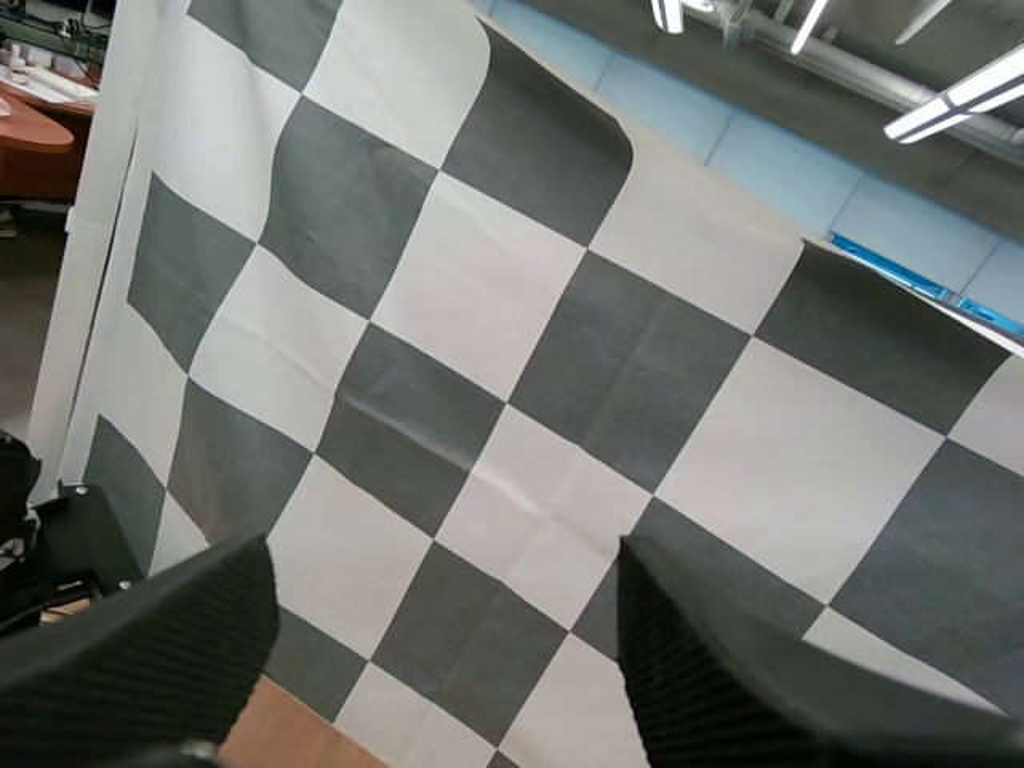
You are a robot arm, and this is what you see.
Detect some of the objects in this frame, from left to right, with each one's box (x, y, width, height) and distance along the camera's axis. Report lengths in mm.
- brown wooden desk: [0, 83, 93, 119], 1819 mm
- white vertical post: [29, 0, 134, 499], 614 mm
- black and white checkered sheet: [64, 0, 960, 768], 595 mm
- metal ceiling pipe: [699, 2, 325, 166], 4404 mm
- fluorescent ceiling light: [885, 98, 64, 41], 4467 mm
- fluorescent ceiling light: [947, 46, 77, 60], 3339 mm

